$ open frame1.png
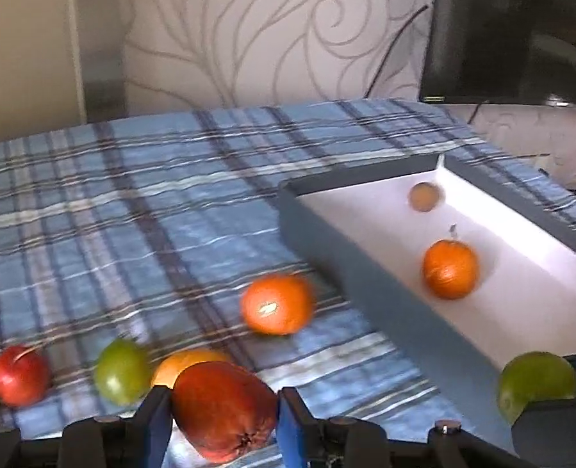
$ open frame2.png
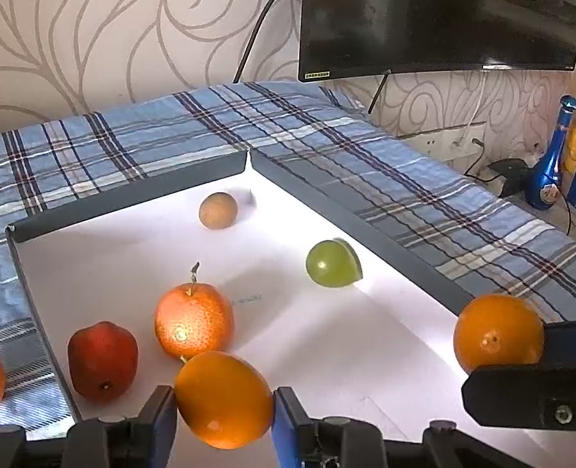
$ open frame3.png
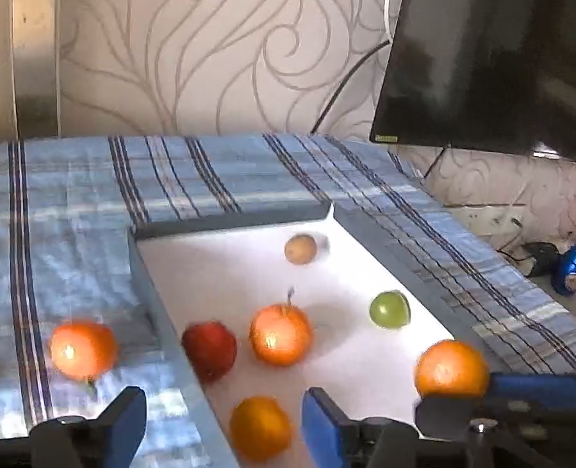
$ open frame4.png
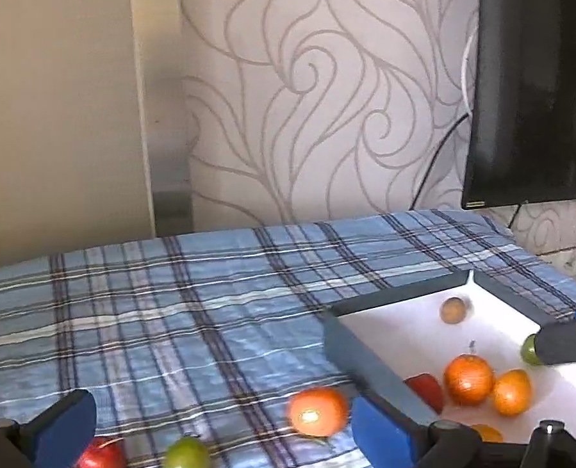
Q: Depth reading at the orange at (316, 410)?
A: I'd estimate 287 millimeters.
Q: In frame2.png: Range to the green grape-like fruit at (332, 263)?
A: Around 264 millimeters.
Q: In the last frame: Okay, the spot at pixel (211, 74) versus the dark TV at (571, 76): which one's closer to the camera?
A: The spot at pixel (211, 74) is closest.
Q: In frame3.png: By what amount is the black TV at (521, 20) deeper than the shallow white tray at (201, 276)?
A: Looks like 368 millimeters.
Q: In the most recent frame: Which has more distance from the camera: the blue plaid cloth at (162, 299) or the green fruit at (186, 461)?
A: That would be the blue plaid cloth.
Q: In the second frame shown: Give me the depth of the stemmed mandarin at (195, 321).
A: About 210 millimeters from the camera.
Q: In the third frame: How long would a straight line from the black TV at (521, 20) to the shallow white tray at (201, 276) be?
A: Around 734 millimeters, point to point.
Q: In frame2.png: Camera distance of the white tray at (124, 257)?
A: The white tray at (124, 257) sits about 283 millimeters away.
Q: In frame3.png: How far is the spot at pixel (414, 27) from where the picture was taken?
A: 642 millimeters, roughly.
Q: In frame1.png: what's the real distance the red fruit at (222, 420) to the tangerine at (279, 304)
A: Roughly 123 millimeters in a straight line.
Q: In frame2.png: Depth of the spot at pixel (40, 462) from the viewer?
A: 77 millimeters, roughly.
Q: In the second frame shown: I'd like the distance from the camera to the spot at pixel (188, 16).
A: 593 millimeters from the camera.
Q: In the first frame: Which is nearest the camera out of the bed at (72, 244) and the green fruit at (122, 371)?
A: The green fruit is nearer.
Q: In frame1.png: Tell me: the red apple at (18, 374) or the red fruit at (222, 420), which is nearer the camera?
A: I'd say the red fruit.
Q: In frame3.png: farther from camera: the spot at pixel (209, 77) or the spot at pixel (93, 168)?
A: Looks like the spot at pixel (209, 77).
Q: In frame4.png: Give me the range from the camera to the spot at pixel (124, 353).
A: About 374 millimeters.
